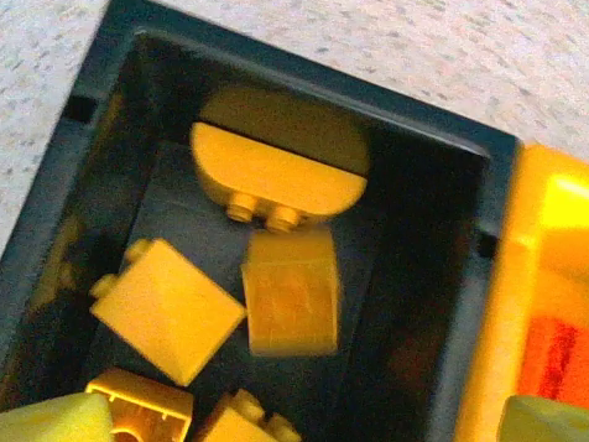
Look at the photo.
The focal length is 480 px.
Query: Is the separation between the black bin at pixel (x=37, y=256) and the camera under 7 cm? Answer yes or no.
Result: No
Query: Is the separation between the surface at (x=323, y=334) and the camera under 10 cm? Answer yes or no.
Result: No
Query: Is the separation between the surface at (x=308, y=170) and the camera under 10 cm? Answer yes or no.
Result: No
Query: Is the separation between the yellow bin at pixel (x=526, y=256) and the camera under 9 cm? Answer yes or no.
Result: No
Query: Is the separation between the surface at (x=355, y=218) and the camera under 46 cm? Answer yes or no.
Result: Yes
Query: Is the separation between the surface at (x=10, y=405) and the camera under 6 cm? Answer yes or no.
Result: No
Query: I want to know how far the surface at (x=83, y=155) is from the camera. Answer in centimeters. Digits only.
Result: 11.7
